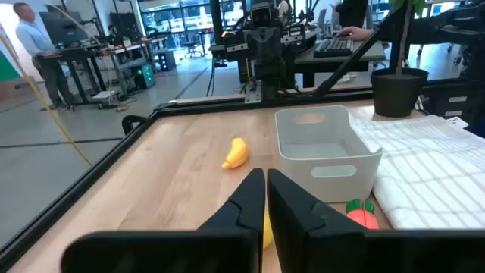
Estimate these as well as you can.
- Is the banana at x=238, y=155's width under 2 inches? Reply YES or NO.
- YES
- For the log: distance between the white checked cloth at x=430, y=181 and the banana at x=238, y=155? Use inches.
- 11.8 inches
